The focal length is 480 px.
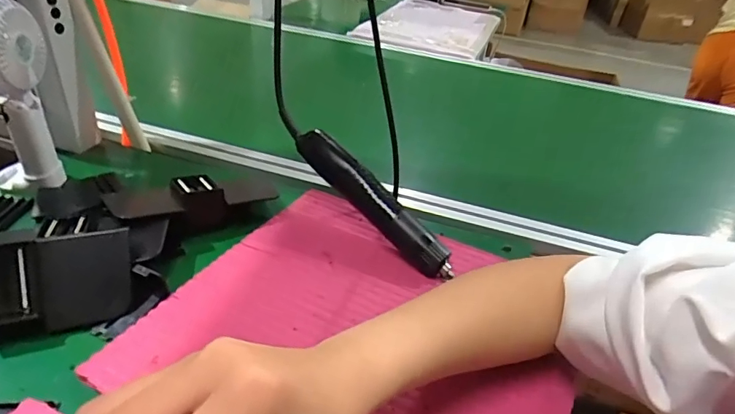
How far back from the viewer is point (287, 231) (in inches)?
19.46

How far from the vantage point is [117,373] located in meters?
0.341

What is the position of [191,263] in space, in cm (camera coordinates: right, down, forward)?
(-16.8, 5.4, 45.7)

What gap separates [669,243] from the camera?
0.999ft

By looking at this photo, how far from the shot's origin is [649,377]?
0.885 ft

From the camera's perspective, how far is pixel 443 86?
3.794ft

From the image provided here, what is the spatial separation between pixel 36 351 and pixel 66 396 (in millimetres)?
54

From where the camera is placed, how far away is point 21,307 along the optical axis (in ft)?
1.164

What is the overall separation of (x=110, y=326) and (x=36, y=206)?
204mm

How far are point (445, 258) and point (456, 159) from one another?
1.021 meters

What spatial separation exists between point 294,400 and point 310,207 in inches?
13.77

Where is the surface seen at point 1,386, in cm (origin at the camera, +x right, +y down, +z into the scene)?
(-25.1, 12.3, 33.2)

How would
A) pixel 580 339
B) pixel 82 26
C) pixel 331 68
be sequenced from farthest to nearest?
pixel 331 68, pixel 82 26, pixel 580 339

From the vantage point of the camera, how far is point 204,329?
37.6cm

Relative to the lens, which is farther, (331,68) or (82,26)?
(331,68)

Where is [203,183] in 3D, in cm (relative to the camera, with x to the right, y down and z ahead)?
(-17.2, -2.5, 50.5)

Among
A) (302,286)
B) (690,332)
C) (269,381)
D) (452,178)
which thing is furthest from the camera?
(452,178)

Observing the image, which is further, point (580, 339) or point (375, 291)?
point (375, 291)

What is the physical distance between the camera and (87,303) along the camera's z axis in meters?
0.376

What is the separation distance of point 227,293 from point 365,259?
131 mm

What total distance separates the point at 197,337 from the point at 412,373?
0.621 feet

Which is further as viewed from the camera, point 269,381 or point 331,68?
point 331,68

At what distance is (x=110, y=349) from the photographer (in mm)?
353
